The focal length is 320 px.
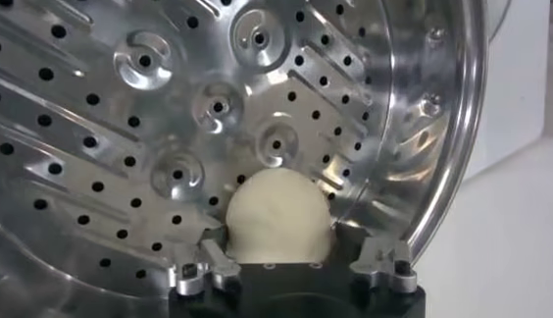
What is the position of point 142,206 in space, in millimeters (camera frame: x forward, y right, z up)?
(211, -88, -31)

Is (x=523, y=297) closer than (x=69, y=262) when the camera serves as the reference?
No

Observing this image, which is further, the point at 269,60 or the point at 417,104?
the point at 417,104

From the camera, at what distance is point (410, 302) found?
14.2 cm

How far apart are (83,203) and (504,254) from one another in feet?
1.642

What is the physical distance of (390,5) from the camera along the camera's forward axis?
23.5 cm

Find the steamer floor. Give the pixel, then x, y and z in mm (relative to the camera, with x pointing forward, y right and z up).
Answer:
(151, 120), at (197, -77, 24)

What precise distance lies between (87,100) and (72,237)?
8.6 centimetres

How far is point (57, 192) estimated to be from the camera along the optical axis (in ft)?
0.617

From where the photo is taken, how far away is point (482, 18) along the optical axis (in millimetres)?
184

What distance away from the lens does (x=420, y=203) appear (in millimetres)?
228

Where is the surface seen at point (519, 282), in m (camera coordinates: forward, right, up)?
(0.400, 0.299, -0.152)

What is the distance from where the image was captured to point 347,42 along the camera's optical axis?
23.7cm

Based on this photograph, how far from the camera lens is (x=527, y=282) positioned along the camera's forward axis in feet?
1.304

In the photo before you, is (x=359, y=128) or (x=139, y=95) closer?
(x=139, y=95)

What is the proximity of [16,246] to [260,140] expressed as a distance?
16.2cm

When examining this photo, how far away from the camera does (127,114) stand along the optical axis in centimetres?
19.1

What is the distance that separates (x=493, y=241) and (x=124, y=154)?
49.3cm
